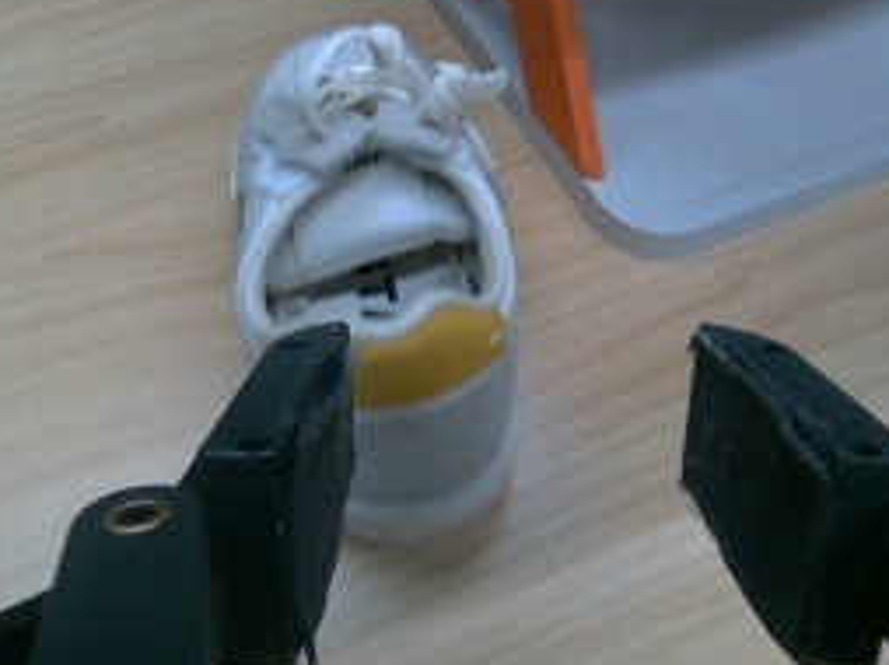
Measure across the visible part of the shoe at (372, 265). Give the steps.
Physical span ≈ 11.9 cm
Opposite edges: (360, 30), (388, 540)
Span in pixels = √((388 - 360)² + (540 - 30)²) = 511 px
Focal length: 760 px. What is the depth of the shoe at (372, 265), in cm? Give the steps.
Distance from the camera = focal length · physical span / span in pixels = 760 · 11.9 / 511 = 17.7 cm
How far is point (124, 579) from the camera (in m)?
0.06
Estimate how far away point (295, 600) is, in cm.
7.6
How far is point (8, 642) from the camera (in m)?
0.06
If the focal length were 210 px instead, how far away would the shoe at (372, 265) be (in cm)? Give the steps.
Distance from the camera = focal length · physical span / span in pixels = 210 · 11.9 / 511 = 4.9 cm
